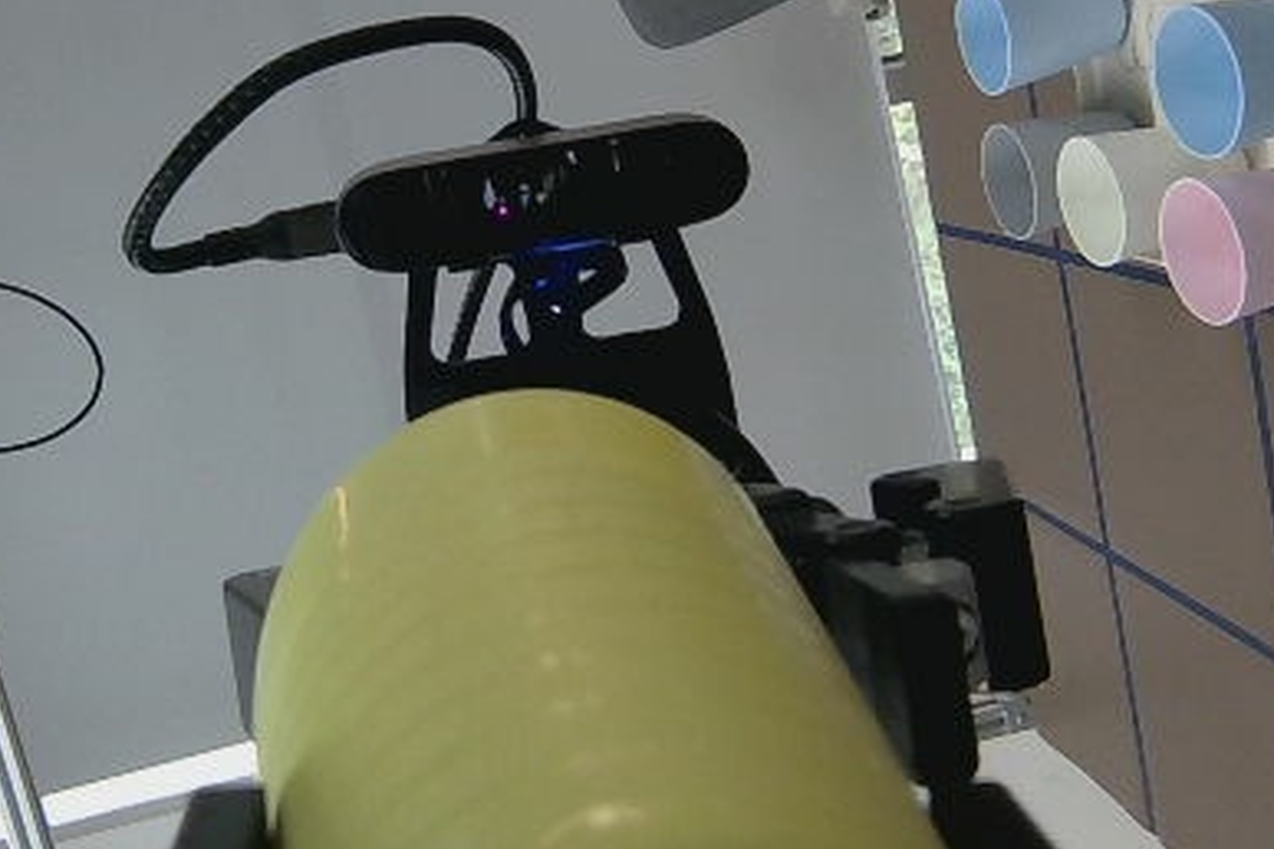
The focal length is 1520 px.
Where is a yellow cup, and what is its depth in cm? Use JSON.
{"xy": [607, 844], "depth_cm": 11.3}
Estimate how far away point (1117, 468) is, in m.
1.141
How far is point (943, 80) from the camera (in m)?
1.289
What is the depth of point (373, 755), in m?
0.136
